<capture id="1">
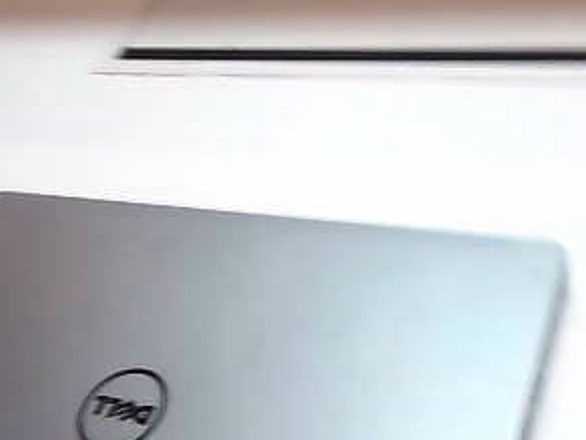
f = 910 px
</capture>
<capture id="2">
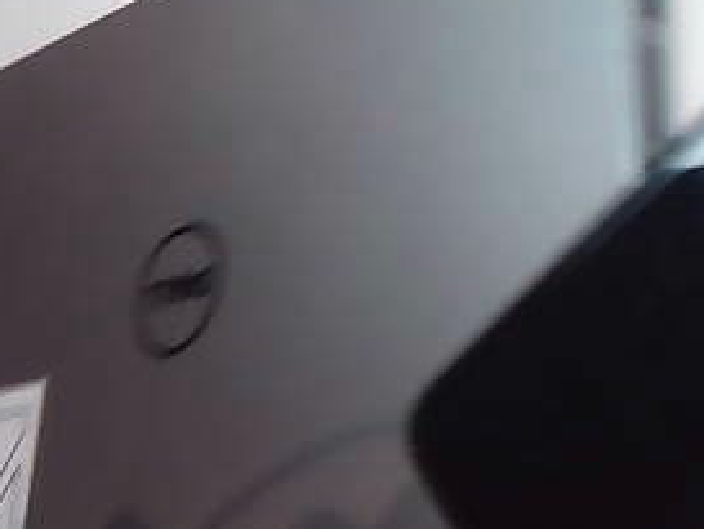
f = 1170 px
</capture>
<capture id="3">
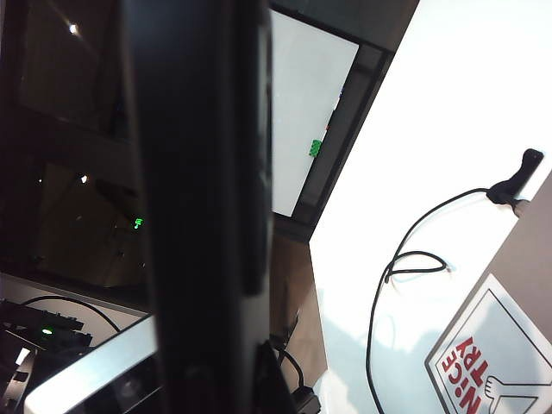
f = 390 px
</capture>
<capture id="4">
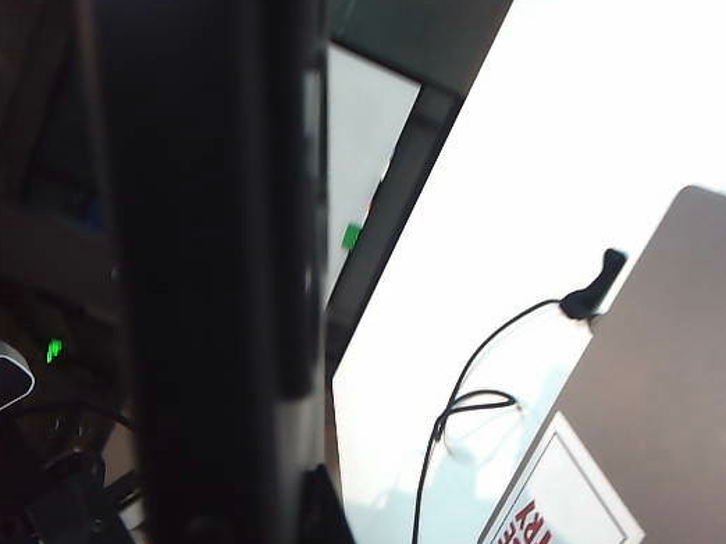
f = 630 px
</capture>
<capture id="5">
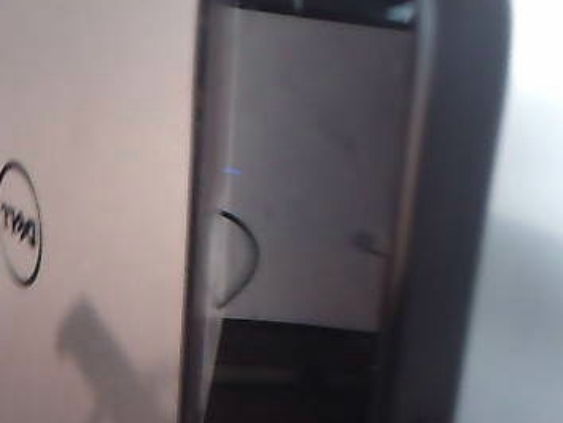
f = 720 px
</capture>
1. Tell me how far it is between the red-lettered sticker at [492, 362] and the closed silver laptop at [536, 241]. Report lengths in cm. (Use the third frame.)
Around 8.2 cm.
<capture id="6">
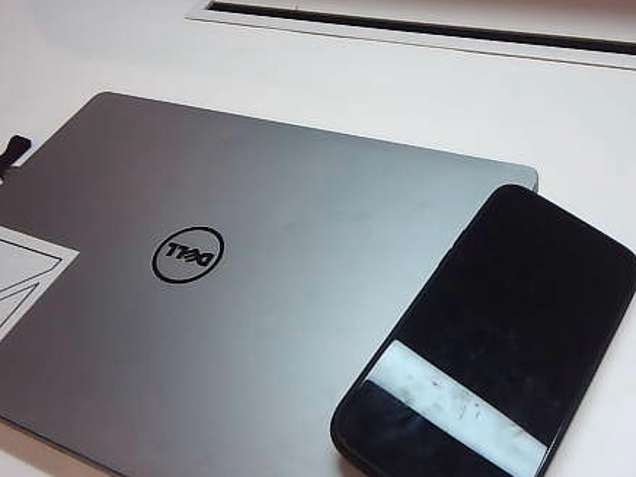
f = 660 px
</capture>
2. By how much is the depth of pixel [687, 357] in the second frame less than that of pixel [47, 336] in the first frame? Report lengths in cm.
19.8 cm.
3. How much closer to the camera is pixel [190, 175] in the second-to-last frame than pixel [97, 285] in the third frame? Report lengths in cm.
340.5 cm.
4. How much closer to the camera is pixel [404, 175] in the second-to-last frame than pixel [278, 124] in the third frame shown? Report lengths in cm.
258.6 cm.
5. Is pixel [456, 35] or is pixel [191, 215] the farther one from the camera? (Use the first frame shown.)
Pixel [456, 35].
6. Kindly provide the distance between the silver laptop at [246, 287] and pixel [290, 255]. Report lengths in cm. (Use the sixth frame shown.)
Around 2.9 cm.
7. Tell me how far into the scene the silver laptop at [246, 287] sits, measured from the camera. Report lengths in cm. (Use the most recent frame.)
Around 33.9 cm.
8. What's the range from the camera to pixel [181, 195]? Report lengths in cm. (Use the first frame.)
Around 50.0 cm.
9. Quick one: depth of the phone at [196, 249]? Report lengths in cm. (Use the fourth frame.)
Around 5.4 cm.
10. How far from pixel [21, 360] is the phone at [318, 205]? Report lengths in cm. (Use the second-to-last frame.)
Around 17.2 cm.
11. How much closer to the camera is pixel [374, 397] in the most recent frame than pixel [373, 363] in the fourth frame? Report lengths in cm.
49.2 cm.
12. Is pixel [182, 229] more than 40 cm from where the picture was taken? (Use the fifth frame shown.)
No.
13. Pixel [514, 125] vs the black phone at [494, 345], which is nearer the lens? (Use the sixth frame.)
The black phone at [494, 345].
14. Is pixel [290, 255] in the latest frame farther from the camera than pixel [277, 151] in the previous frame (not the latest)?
Yes.
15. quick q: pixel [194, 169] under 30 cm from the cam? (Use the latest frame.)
No.
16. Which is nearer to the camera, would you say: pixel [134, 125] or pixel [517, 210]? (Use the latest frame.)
Pixel [517, 210].
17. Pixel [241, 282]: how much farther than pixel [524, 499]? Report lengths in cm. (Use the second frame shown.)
Around 10.4 cm.
